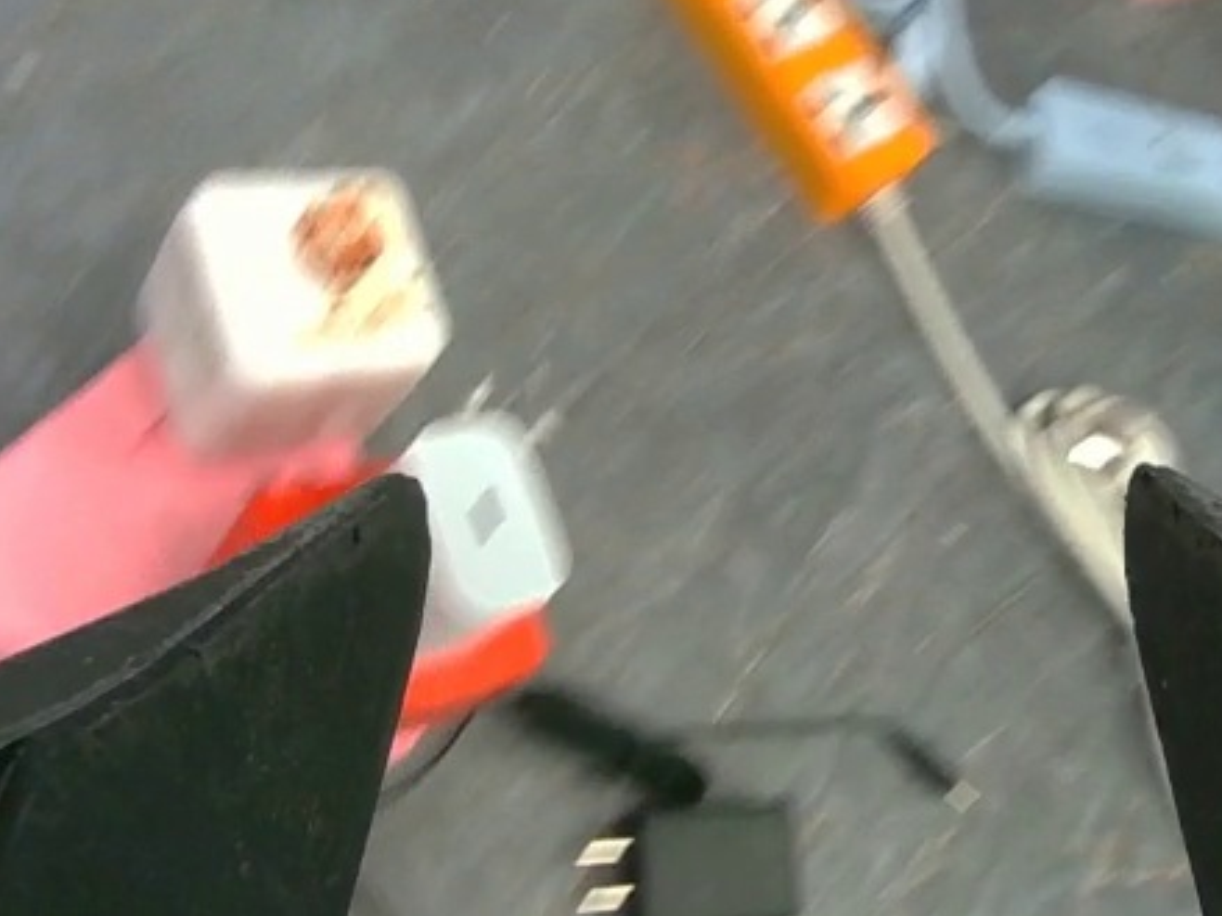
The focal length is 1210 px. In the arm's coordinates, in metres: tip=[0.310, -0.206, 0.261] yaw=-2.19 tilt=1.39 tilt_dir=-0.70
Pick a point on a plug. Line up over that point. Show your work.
Plug: at (697, 861)
Spot straight below the gripper: (462, 782)
Offset right in the picture ≈ 0.064 m
Offset up in the picture ≈ -0.022 m
Picture right, in the arm's axes = (cos(yaw), sin(yaw)) = (cos(-2.19), sin(-2.19)) = (-0.580, -0.814)
Picture up, in the arm's axes = (-sin(yaw), cos(yaw)) = (0.814, -0.580)
Move = offset right × picture right + offset up × picture up = 0.064 × (-0.580, -0.814) + (-0.022) × (0.814, -0.580) = (-0.055, -0.039) m
Target = tip + move = (0.310, -0.206) + (-0.055, -0.039) = (0.255, -0.245) m
Length of the move = √((-0.055)² + (-0.039)²) = 0.067 m
Already lined up (within 0.02 m)? 0.067 ≥ 0.02, so no
